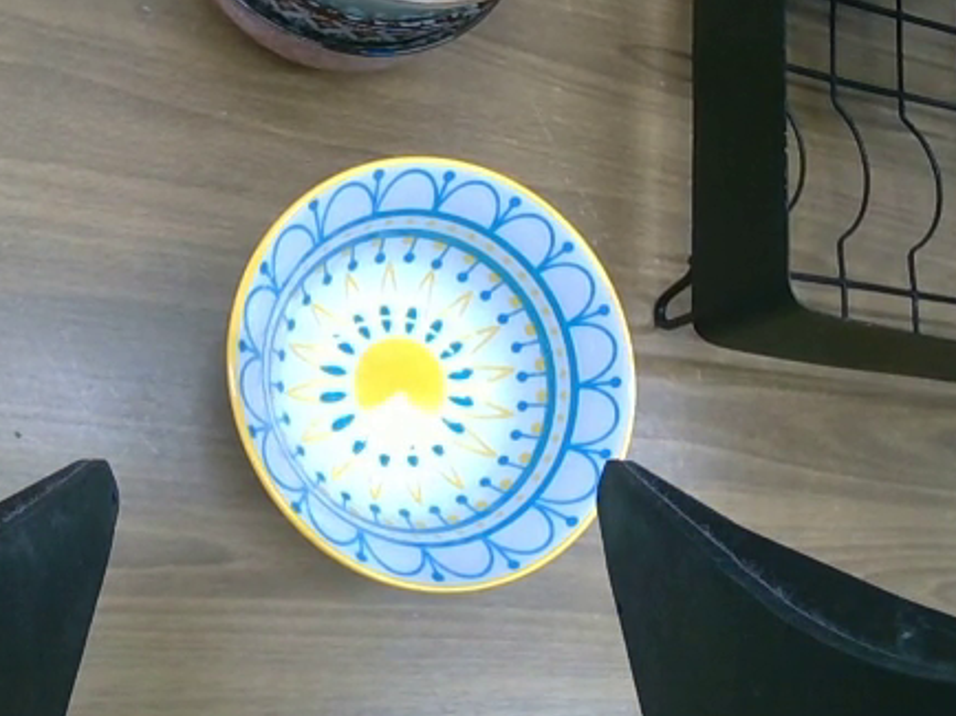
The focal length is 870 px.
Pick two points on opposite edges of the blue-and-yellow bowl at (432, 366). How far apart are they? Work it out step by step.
Real size ≈ 12.0 cm
Edges: (337, 559), (522, 188)
Apparent size = √((522 − 337)² + (559 − 188)²) = 415 px
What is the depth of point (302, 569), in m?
0.288
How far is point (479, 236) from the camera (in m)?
0.269
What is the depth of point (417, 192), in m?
0.254
